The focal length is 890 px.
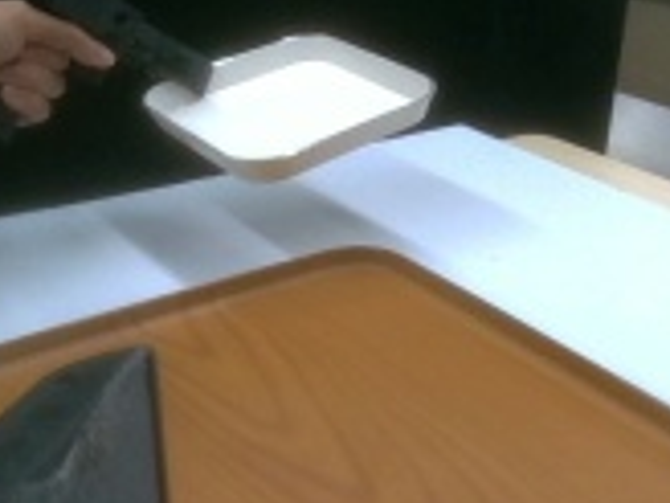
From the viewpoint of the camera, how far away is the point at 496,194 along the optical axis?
66.5 centimetres

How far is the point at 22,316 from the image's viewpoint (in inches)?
19.87

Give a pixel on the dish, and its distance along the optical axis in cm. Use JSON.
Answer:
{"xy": [292, 100], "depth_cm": 62.4}

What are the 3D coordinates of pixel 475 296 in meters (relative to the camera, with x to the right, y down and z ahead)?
(0.079, 0.025, 0.490)

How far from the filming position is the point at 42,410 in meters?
0.081

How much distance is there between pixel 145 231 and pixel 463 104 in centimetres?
56.4

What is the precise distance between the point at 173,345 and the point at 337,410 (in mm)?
106

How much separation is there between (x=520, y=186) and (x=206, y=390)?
0.347 m

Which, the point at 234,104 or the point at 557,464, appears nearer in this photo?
the point at 557,464

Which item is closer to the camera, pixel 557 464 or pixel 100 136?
pixel 557 464

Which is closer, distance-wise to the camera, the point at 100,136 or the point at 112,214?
the point at 112,214

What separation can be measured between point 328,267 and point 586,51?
764 mm

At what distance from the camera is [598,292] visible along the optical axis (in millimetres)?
521

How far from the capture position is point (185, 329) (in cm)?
48.2

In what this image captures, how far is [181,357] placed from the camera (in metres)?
0.457

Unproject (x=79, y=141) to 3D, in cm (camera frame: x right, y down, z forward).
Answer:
(-20.6, -8.8, 75.3)

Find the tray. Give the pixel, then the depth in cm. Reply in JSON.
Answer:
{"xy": [406, 472], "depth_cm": 36.6}

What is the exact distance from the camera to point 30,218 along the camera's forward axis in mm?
630

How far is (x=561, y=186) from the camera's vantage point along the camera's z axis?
2.234ft
